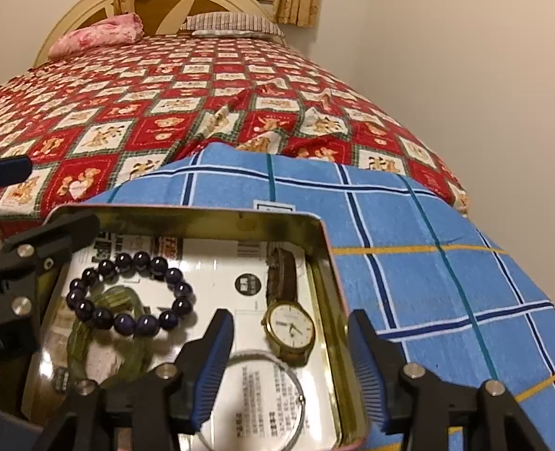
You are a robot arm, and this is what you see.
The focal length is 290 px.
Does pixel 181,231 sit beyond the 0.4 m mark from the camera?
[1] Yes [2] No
[2]
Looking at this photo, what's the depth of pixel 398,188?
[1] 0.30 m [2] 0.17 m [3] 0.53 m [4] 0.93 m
[1]
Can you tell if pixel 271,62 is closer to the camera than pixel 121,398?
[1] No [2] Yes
[1]
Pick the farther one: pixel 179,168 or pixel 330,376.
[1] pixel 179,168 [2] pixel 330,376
[1]
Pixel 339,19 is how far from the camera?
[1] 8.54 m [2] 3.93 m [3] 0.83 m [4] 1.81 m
[4]
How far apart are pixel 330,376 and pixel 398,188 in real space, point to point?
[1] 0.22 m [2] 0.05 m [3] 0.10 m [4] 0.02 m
[1]
